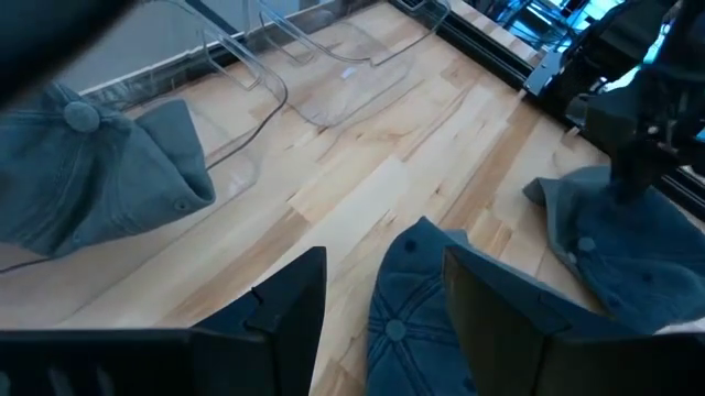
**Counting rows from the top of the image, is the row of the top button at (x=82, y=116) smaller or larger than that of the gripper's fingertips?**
Smaller.

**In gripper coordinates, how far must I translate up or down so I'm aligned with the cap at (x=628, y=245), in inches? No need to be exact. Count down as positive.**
5

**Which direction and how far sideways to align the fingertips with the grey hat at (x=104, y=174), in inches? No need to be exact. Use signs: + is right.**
-6

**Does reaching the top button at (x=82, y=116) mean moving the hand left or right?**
left

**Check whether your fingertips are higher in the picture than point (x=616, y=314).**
Yes.

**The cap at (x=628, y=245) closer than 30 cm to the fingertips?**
No.

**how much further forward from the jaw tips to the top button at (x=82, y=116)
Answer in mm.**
97

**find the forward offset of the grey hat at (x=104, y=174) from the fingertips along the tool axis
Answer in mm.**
96

